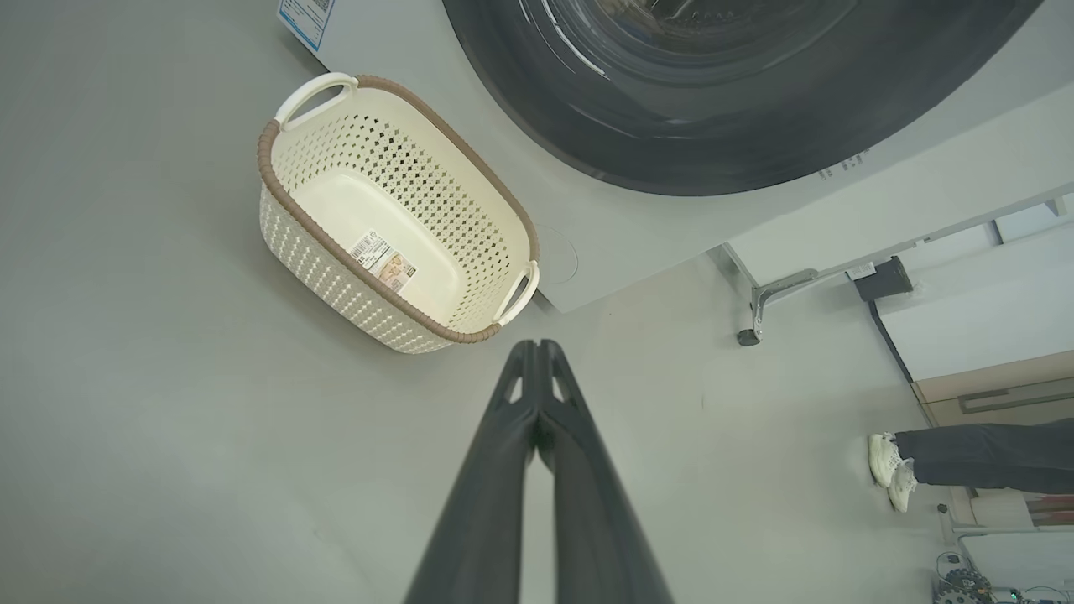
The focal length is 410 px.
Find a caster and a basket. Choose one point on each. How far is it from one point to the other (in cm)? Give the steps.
Caster: pixel (748, 336), depth ~ 118.0 cm
Basket: pixel (397, 227), depth ~ 55.4 cm
Difference across the image ~ 83.0 cm
Depth difference = 118.0 - 55.4 = 62.6 cm
Total distance = sqrt(difference across the image**2 + depth difference**2) = sqrt(83.0**2 + 62.6**2) = 104.0 cm
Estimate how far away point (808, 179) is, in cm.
39.8
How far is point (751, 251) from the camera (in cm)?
118.9
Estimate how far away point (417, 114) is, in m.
0.480
